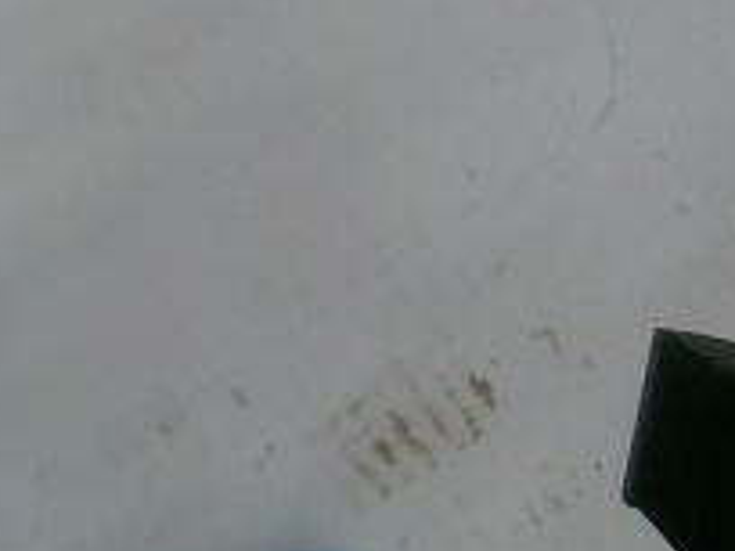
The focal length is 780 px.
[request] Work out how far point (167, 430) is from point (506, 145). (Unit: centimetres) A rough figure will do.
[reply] Somewhere around 17 cm.
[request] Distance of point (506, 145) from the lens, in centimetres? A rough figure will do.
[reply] About 32 cm from the camera.
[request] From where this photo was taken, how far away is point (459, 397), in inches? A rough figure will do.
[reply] 12 in or so.
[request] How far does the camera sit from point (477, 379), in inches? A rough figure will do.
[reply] 13 in or so.
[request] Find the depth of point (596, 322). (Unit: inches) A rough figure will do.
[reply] It's roughly 13 in from the lens.
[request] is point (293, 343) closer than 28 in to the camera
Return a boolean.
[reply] true
